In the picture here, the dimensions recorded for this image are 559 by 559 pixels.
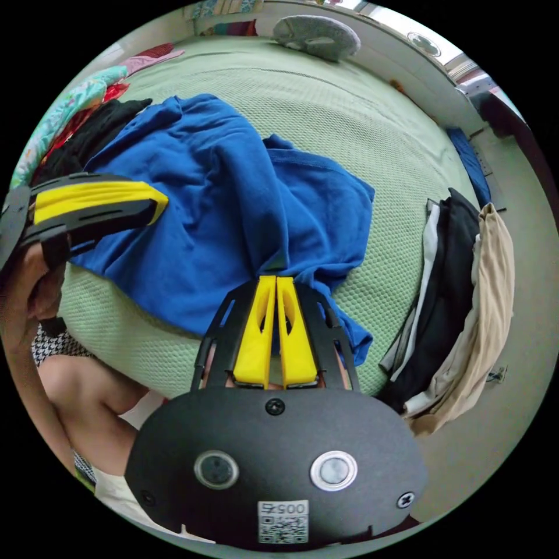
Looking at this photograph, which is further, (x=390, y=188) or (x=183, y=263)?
(x=390, y=188)

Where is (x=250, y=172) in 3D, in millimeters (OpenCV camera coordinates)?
(-27, -97, 122)

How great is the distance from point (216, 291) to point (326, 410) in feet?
0.43

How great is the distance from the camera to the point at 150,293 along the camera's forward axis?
0.419 feet

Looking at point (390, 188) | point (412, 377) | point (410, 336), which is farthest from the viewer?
point (390, 188)

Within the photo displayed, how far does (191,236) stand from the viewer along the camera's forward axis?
141 millimetres

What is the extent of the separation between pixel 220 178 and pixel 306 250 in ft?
0.36

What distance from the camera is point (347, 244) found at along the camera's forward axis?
0.485ft

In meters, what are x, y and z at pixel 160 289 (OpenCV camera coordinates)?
(-0.116, 0.007, 0.130)

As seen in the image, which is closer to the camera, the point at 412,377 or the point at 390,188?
the point at 412,377

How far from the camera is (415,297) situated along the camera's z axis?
0.588ft

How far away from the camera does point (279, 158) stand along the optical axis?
0.486 ft

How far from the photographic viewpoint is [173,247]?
0.13 metres

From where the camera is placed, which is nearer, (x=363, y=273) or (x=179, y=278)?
(x=179, y=278)

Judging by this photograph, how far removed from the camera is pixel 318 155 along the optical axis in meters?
0.15

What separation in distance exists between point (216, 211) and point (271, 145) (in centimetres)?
10.1

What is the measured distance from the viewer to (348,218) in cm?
14.7

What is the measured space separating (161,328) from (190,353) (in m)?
0.04

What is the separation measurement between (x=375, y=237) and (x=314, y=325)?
6.09 inches

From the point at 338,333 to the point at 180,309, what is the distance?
0.14 metres

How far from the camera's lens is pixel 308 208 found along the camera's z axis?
155 mm

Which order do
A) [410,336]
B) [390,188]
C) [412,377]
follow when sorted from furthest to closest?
[390,188]
[410,336]
[412,377]

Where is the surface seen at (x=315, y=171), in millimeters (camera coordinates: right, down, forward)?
(38, -120, 149)
